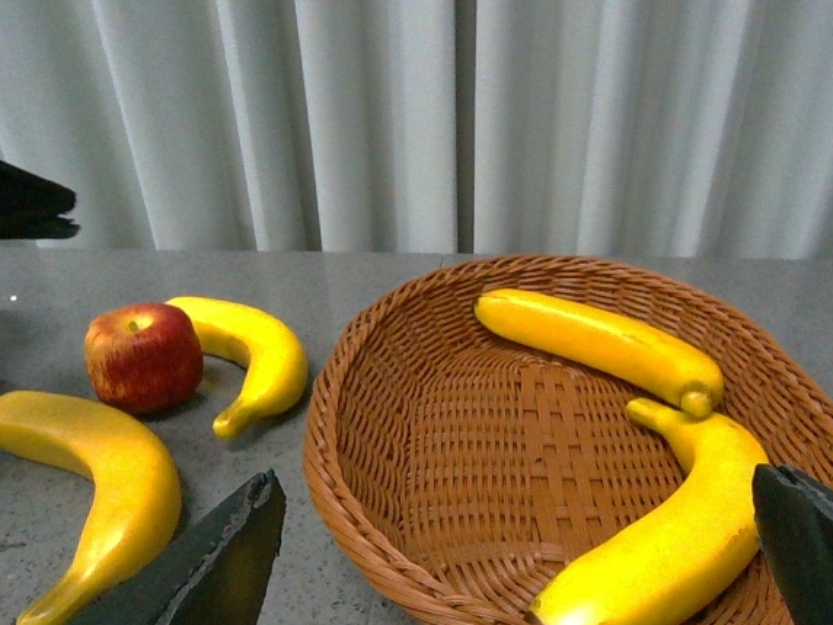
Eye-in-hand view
The horizontal direction the bent banana at (664, 567) must move in the image to reach the basket at (474, 459) is left.
In image terms, the vertical direction the basket at (474, 459) must move to reach the bent banana at (664, 567) is down.
toward the basket at (474, 459), the camera-relative depth direction for the bent banana at (664, 567): farther
